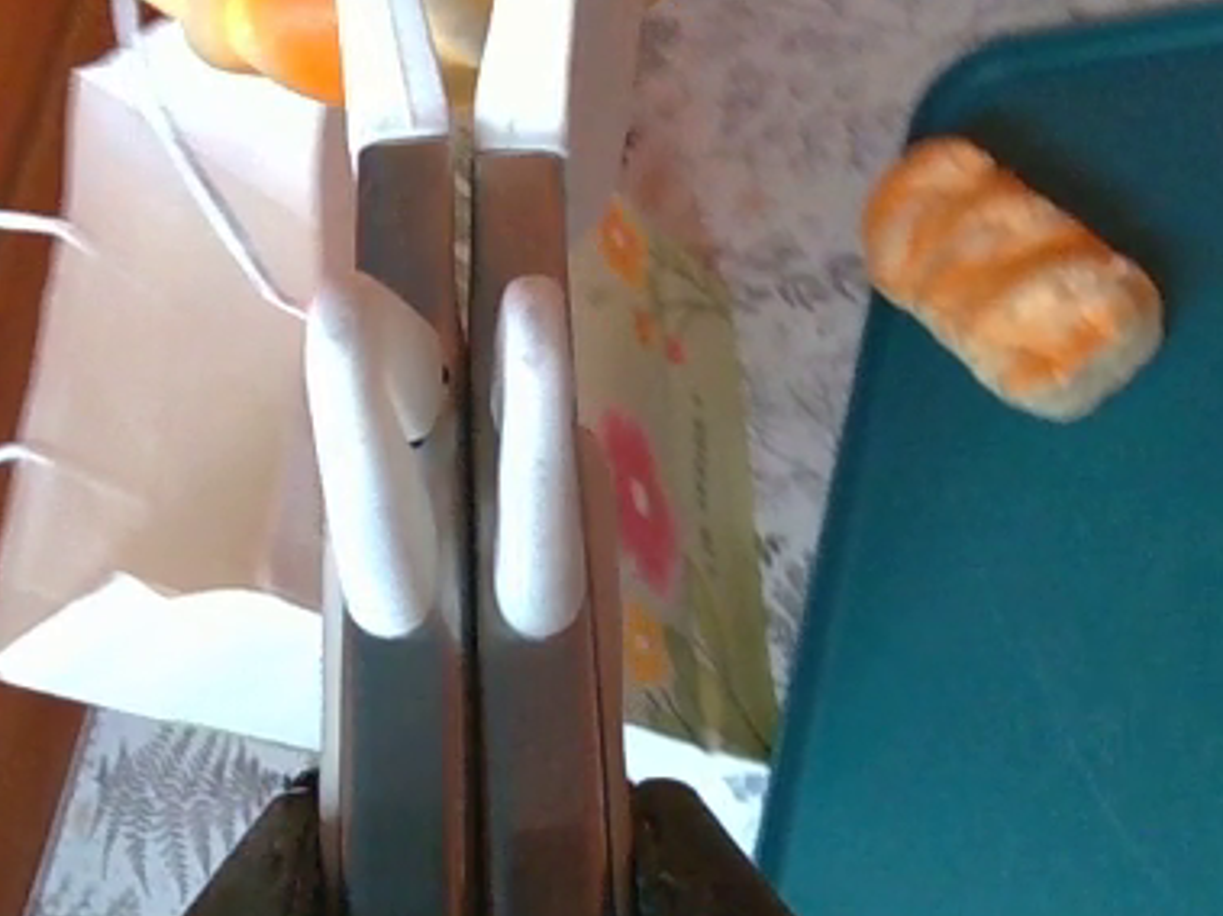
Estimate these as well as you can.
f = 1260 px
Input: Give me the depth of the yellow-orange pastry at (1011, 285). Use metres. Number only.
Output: 0.412
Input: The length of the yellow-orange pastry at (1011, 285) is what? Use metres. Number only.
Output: 0.110
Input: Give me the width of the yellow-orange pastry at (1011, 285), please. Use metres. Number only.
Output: 0.058
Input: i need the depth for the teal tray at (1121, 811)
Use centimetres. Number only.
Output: 37.9
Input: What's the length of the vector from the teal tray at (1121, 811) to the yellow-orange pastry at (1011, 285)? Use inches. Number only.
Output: 6.6
